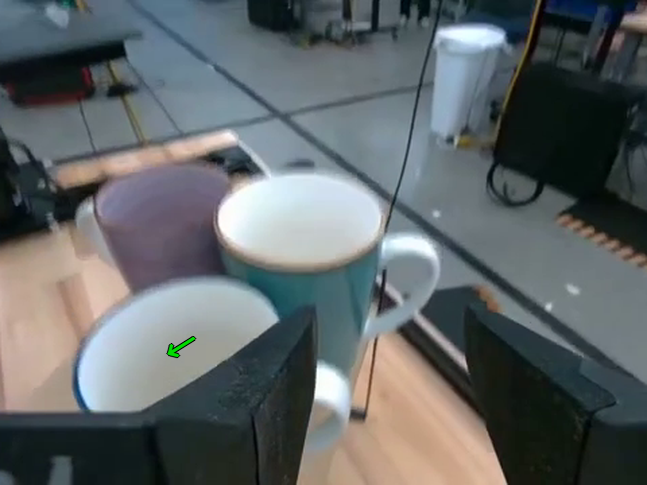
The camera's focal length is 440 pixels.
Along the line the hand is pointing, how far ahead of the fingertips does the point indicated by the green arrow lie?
Approx. 0.070 meters
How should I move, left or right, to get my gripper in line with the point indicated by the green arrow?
Left
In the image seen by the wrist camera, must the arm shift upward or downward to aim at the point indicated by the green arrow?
Down
